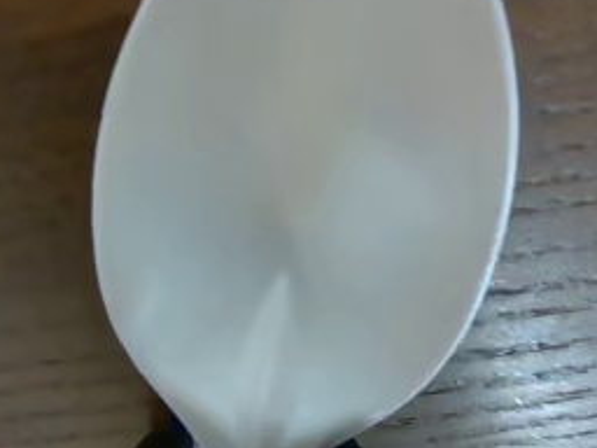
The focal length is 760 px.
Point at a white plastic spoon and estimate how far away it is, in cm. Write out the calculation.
Position in the image: (304, 155)
Edges: (94, 222), (507, 222)
Size in pixels = 507 - 94 = 413 px
Actual size ≈ 4.5 cm
Distance from the camera = focal length × actual size / size in pixels = 760 × 4.5 / 413 = 8.3 cm
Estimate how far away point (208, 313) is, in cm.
8.5
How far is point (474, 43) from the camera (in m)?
0.075
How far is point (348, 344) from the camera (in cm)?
8.6
